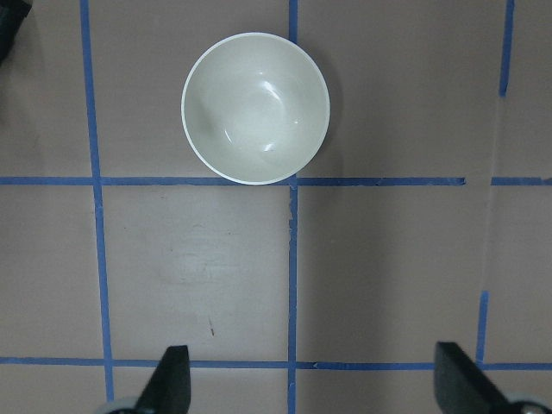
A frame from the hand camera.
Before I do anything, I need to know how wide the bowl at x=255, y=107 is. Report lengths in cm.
About 15.1 cm.
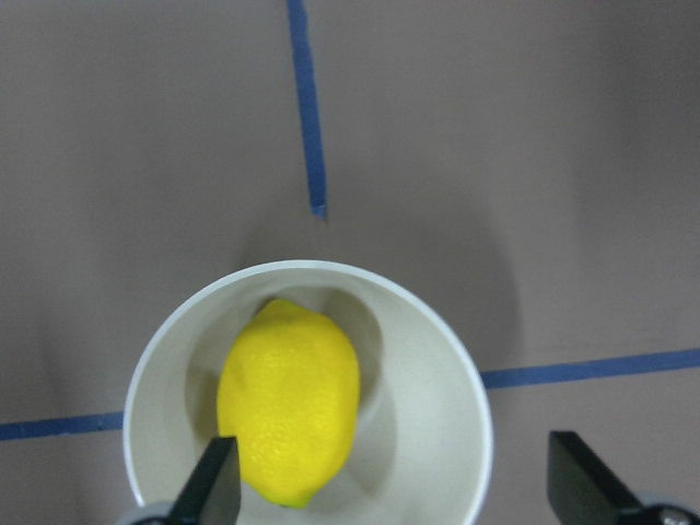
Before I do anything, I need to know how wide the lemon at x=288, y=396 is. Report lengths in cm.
About 6.4 cm.
